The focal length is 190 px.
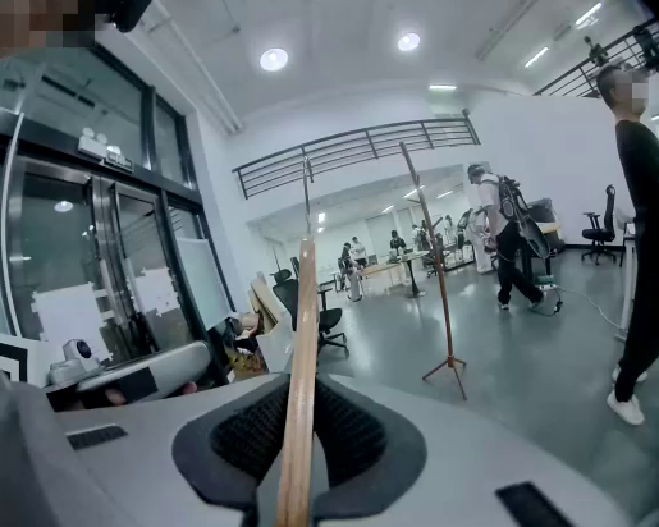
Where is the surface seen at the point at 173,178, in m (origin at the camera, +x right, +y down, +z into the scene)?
(-2.462, -1.439, 2.425)

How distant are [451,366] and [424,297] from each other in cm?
232.9

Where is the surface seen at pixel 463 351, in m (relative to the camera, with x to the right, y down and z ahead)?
(1.392, 0.857, 1.690)

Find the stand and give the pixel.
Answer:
[445, 320]

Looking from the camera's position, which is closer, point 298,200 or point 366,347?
point 366,347

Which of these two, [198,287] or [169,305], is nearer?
[169,305]

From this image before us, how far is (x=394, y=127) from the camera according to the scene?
175.73 inches

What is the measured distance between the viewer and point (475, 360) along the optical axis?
58.70 inches

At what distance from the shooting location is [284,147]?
4193mm

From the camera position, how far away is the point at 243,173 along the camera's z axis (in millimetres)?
4124

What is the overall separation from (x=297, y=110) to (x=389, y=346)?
5.451 meters

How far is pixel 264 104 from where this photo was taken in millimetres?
3821

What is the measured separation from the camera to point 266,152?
415.9 cm

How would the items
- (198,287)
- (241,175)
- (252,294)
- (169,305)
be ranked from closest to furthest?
(169,305)
(198,287)
(252,294)
(241,175)

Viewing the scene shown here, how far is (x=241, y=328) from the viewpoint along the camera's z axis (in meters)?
2.403

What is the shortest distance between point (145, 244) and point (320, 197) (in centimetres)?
360.7

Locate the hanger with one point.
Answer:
(302, 372)

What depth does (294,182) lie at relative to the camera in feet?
13.839

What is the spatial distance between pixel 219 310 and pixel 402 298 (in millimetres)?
3518
